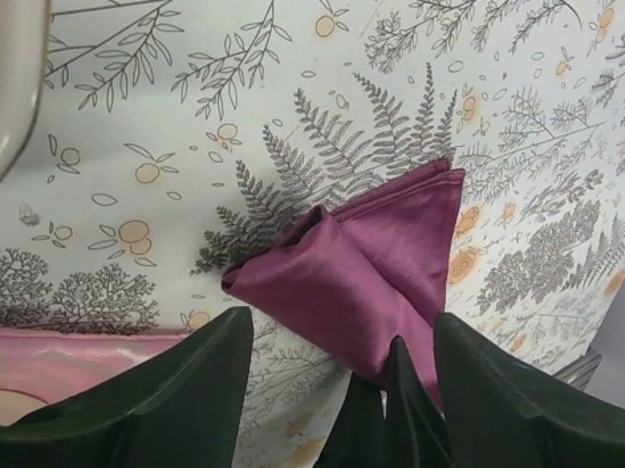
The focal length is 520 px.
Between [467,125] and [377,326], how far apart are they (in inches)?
4.79

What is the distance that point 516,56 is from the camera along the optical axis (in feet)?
0.91

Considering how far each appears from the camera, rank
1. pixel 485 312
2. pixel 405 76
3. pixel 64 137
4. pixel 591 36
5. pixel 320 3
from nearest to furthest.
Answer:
pixel 64 137
pixel 320 3
pixel 405 76
pixel 591 36
pixel 485 312

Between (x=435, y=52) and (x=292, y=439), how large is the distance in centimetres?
25.3

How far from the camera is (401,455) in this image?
25.2 centimetres

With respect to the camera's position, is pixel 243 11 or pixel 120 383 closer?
pixel 120 383

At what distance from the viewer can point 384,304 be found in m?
0.28

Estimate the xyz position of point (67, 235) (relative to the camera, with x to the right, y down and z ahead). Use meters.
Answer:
(-0.086, 0.001, 0.189)

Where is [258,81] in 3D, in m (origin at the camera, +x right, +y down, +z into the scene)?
(-0.020, -0.058, 0.201)

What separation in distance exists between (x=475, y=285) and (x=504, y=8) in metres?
0.20

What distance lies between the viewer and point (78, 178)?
182mm

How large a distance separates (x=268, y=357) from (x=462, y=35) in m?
0.19

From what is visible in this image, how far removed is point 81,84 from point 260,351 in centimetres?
16.3

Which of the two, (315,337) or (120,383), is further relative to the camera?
(315,337)

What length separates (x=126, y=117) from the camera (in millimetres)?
181

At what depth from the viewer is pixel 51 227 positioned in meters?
0.18

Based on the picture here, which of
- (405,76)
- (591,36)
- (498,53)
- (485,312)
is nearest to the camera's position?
(405,76)

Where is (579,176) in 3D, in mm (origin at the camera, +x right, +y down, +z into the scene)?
(206, -44, 391)

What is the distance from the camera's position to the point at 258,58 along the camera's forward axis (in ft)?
0.65

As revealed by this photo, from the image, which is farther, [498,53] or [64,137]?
[498,53]

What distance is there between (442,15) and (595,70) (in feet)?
0.51

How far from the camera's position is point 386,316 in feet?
0.94

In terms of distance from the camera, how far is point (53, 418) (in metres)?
0.07
